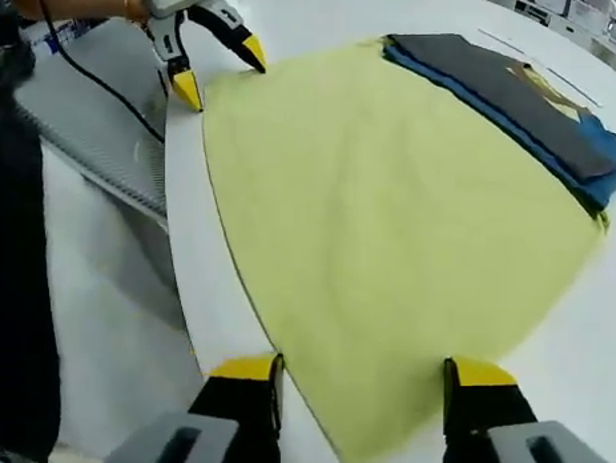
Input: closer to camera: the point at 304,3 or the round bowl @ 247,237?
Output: I'd need a view that shows the round bowl, and this one doesn't.
